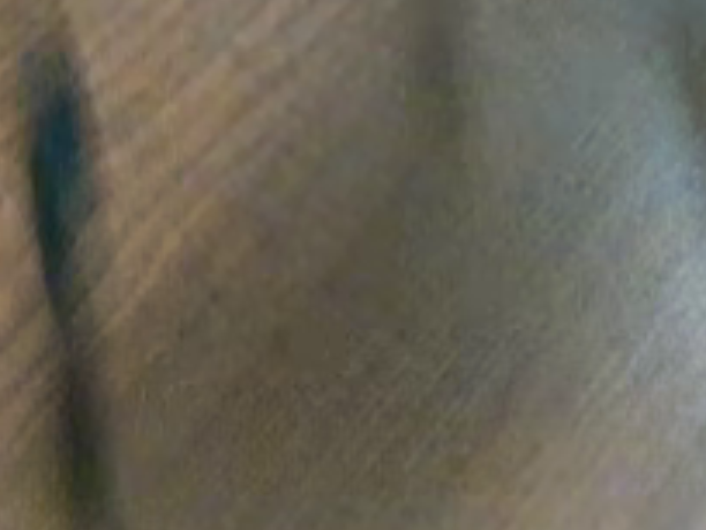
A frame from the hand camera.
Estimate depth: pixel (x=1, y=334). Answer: about 22.7cm
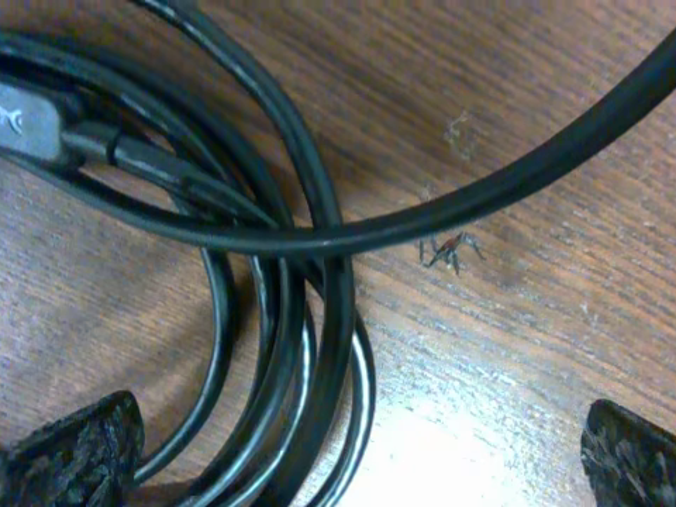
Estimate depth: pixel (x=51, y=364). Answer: about 12.3cm
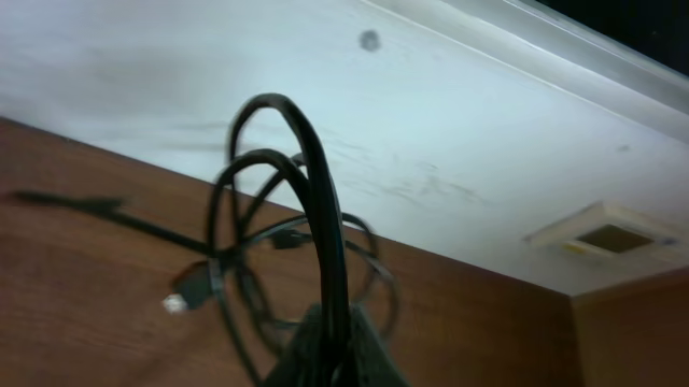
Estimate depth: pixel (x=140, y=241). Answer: about 47.3cm
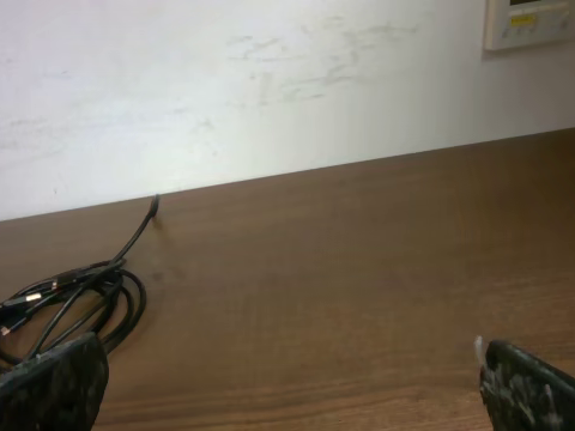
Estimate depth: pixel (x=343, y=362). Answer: about 29.7cm
